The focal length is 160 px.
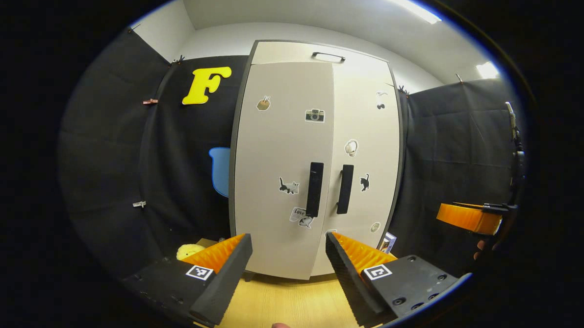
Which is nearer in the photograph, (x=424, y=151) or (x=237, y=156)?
(x=237, y=156)

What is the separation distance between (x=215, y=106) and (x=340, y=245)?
0.959 meters

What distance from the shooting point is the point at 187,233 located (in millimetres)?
766

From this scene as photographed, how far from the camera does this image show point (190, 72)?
28.70 inches

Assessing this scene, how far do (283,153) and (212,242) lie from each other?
0.916 metres

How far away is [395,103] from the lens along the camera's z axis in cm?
39.6

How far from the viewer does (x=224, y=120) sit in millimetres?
812

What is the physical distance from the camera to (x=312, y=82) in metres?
0.331

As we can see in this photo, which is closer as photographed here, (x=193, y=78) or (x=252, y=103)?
(x=252, y=103)

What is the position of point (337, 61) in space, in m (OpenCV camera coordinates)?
(0.160, -0.406, 0.420)

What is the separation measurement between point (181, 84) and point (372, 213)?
128.2cm

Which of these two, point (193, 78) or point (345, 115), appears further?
point (193, 78)

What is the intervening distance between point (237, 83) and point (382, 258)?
1051 mm

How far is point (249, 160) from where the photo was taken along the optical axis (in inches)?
14.44

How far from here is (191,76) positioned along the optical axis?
28.94 inches

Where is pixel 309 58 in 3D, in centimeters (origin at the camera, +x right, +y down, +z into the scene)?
(6.0, -40.4, 41.7)

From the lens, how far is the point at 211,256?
0.292 feet

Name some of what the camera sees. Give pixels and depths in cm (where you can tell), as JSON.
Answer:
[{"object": "light wooden table", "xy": [289, 302]}, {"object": "shoe cabinet", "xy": [294, 50], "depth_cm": 41.2}]
